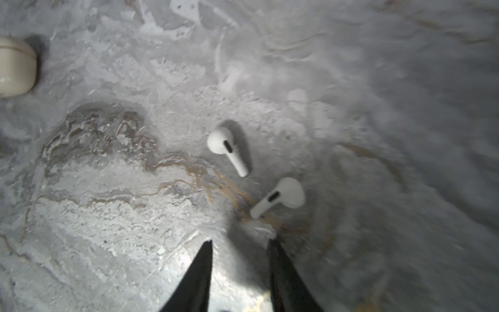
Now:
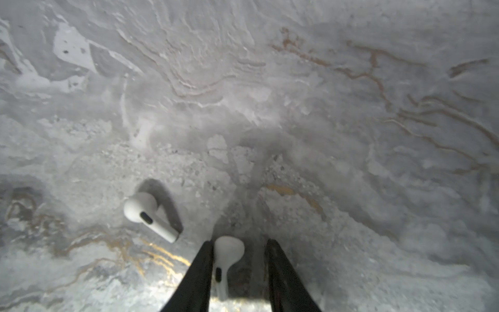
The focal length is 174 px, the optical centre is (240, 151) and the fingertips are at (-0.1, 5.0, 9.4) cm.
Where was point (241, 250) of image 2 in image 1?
[300, 195]
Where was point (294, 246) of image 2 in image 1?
[364, 210]
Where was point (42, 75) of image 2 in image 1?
[158, 24]
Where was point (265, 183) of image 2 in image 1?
[341, 141]
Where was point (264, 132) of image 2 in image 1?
[349, 91]
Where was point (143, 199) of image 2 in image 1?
[226, 132]
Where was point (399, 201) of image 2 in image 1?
out of view
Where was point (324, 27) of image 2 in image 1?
out of view
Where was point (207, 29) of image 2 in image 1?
out of view
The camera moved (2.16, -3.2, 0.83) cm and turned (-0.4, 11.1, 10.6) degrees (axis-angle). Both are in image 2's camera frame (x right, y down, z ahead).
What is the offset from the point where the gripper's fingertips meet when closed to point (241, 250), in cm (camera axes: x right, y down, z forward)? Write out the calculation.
Match in image 1: (300, 195)
Lens distortion: small
Corrected for the turn = (300, 195) rotated by (0.4, -11.1, -10.6) degrees = (271, 183)
Disparity in y = 183 - 250 = -67 px
Pixels from centre = 183 - 151 = 32 px
Depth = (focal length · move down - pixels from centre · move ahead) / disparity = (174 · (-3.2) - 32 · 0.83) / (-67) = (-556.8 - 26.56) / (-67) = -583.36 / (-67) = 8.7 cm
Right of the camera ≈ 0.0 cm
Down from the camera ≈ 4.7 cm
Offset = (right, down, depth) - fingertips = (0.0, 4.7, 8.7) - (-0.1, 5.0, 9.4) = (0.1, -0.3, -0.7) cm
Is that point where the fingertips would close? yes
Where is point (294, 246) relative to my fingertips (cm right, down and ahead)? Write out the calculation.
Match in image 1: (364, 210)
Lens distortion: small
Corrected for the turn = (364, 210) rotated by (0.4, -11.1, -10.6) degrees = (326, 184)
Disparity in y = 184 - 246 = -62 px
Pixels from centre = 184 - 151 = 33 px
Depth = (focal length · move down - pixels from centre · move ahead) / disparity = (174 · (-3.2) - 33 · 0.83) / (-62) = (-556.8 - 27.39) / (-62) = -584.19 / (-62) = 9.4 cm
Right of the camera ≈ 2.9 cm
Down from the camera ≈ 4.8 cm
Offset = (right, down, depth) - fingertips = (2.9, 4.8, 9.4) - (-0.1, 5.0, 9.4) = (3.0, -0.2, 0.0) cm
Is that point where the fingertips would close? maybe
